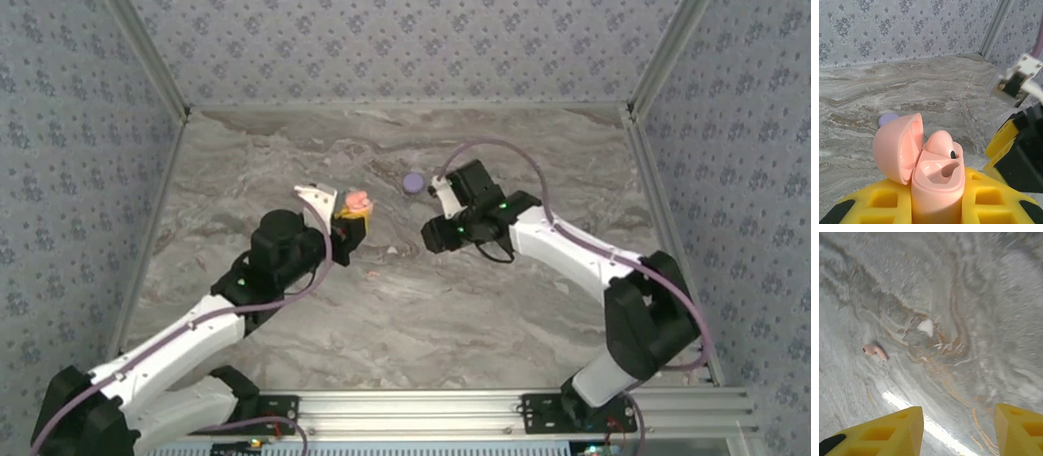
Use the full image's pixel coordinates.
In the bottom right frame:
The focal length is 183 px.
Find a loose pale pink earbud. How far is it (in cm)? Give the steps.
Position in the image: (875, 351)
Edges: (863, 346), (887, 354)
Size in the image = √((887 − 863)² + (354 − 346)²) = 25 px
Physical size ≈ 2.9 cm
Depth = focal length × physical size / size in the image = 183 × 2.9 / 25 = 21.2 cm
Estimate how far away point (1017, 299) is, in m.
0.19
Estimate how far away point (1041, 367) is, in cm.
18.0
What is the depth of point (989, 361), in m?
0.19
